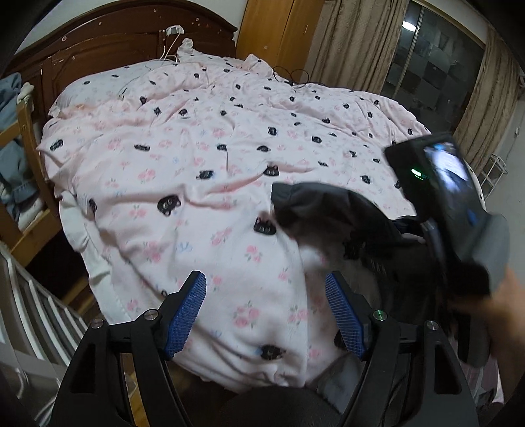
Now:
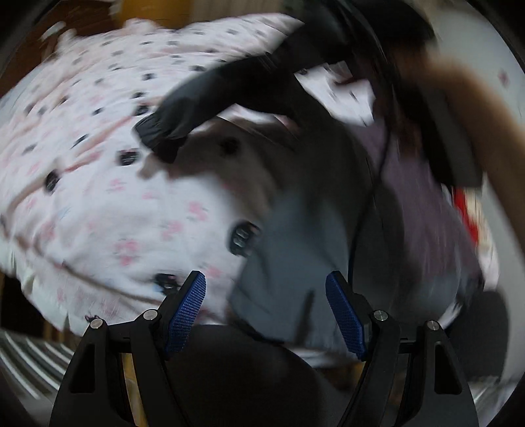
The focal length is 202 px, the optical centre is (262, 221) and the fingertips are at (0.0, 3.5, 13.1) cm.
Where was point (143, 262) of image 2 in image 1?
[256, 329]
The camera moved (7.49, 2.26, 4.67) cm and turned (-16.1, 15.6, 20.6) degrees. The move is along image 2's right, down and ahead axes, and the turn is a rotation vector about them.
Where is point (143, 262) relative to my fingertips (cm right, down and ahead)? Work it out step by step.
Same point in image 1: (256, 329)
Lens distortion: too large to triangulate
Depth by eye ≈ 14.3 cm
Right of the camera ≈ -9.8 cm
Down from the camera ≈ 3.4 cm
From the fingertips = (right, down, depth) − fingertips = (-9.8, 3.4, 14.3) − (0.0, 3.5, 13.1) = (-9.8, -0.1, 1.2) cm
Between the fingers? no
